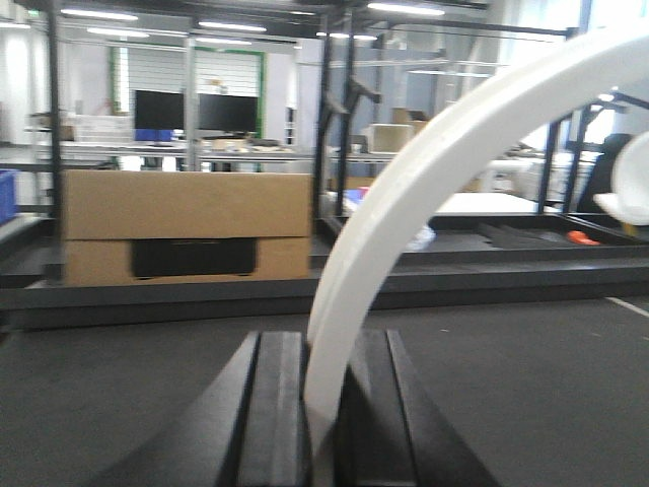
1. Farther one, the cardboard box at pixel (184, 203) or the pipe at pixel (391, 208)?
cardboard box
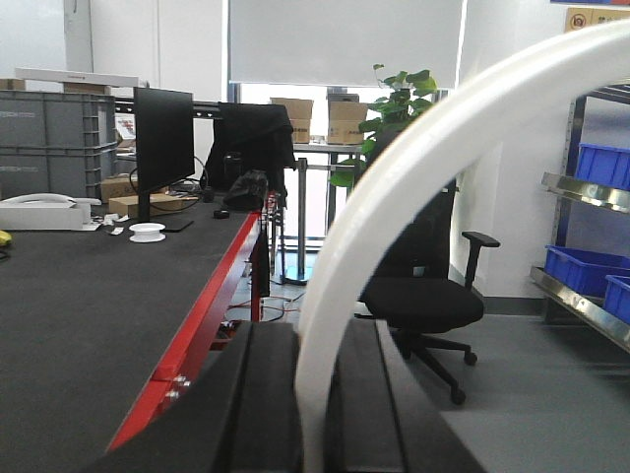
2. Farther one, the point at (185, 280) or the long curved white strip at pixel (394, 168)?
point at (185, 280)
